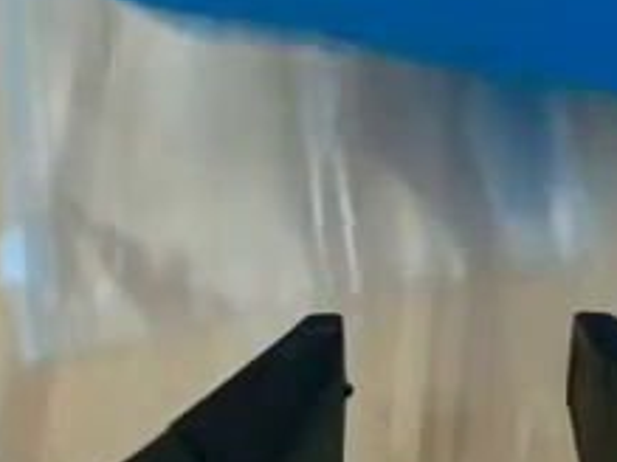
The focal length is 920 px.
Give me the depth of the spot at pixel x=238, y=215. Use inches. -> 9.8 in
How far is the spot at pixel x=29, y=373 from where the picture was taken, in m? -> 0.248 m
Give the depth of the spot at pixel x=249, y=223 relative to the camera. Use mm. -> 248 mm
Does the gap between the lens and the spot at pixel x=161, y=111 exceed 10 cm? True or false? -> True
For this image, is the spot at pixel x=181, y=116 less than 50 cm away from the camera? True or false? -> True
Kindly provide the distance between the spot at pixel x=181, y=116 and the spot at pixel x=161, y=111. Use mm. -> 6 mm
